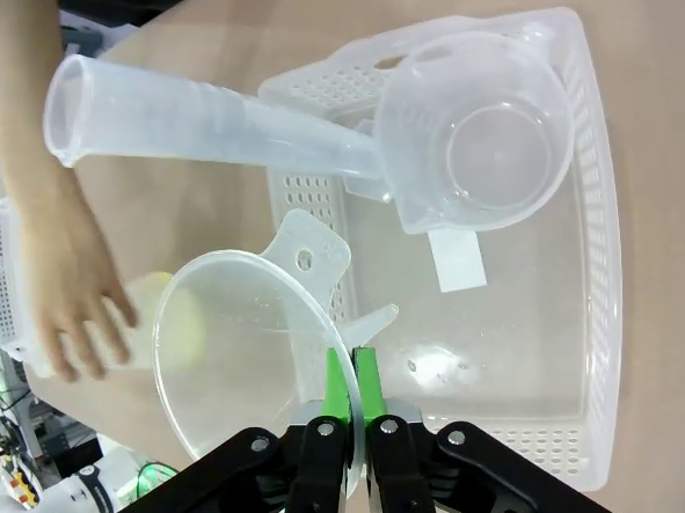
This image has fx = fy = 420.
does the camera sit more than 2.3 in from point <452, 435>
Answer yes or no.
yes

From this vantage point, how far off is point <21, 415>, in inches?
roughly 53.7 in

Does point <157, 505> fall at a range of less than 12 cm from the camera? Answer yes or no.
yes

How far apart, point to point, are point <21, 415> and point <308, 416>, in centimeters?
roughly 199.6 cm

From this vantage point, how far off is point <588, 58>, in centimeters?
roughly 18.6 cm

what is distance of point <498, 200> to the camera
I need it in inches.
roughly 11.4 in

